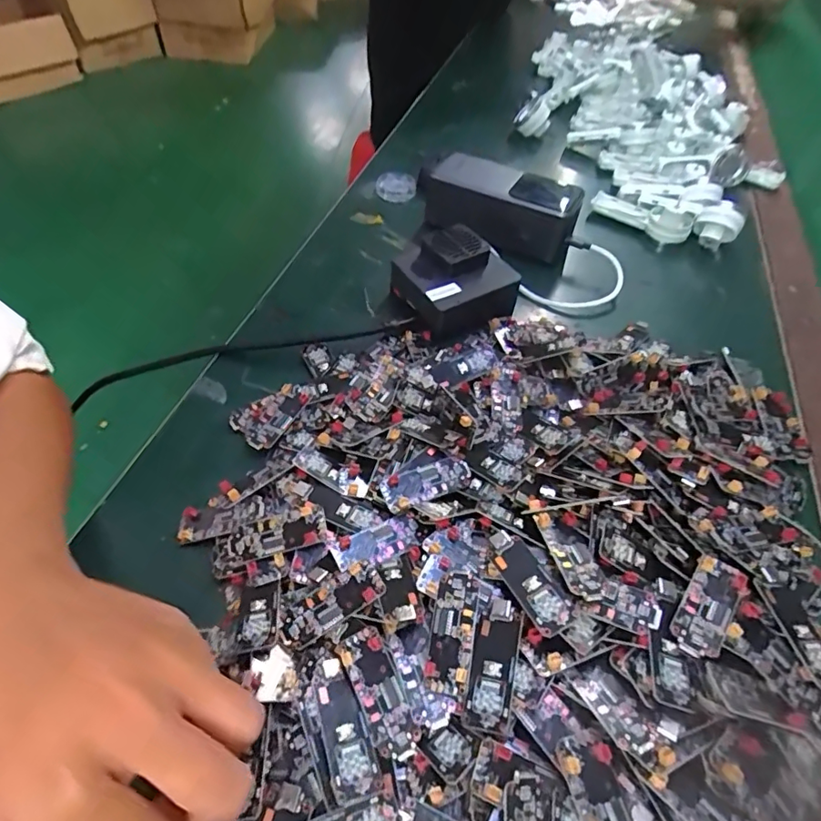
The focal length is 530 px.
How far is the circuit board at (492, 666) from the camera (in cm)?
22.4
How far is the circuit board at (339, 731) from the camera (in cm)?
21.6
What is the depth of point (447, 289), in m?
0.38
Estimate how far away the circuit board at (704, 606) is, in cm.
23.1
